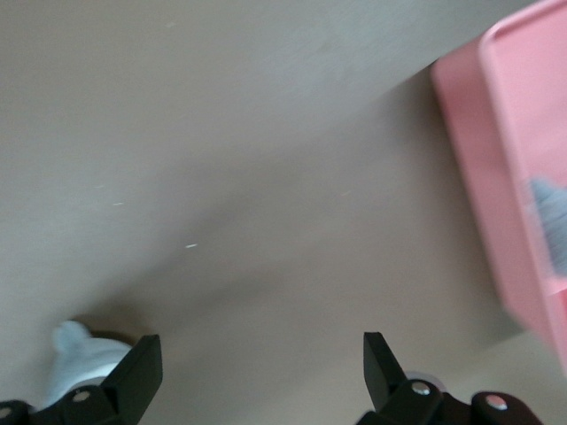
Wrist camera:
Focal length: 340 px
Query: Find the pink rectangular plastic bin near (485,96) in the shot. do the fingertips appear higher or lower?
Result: lower
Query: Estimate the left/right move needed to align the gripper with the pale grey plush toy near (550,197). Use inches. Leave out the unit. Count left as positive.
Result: -10.5
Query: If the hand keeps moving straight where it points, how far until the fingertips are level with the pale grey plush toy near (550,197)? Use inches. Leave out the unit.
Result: 6.6
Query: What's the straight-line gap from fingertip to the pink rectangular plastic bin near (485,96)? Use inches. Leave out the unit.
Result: 9.5
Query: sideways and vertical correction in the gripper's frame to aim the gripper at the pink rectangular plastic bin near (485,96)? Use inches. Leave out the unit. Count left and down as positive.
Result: [-6.5, -5.4]
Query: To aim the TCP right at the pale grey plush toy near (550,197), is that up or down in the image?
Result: up
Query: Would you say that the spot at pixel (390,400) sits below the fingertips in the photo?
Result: yes
